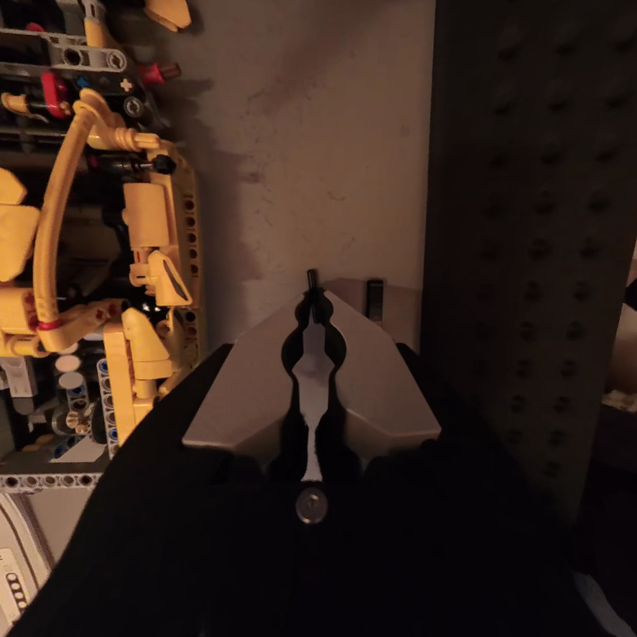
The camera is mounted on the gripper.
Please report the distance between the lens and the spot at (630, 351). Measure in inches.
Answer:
I'd estimate 6.8 in.
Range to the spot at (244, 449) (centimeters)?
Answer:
Its depth is about 6.3 cm.
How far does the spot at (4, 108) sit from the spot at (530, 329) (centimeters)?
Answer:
Around 25.4 cm, point to point.
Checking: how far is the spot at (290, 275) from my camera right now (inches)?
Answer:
Approximately 6.0 in.
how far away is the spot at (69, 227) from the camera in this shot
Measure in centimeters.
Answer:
Around 11.6 cm.
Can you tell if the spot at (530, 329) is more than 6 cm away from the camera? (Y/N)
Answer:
Y.
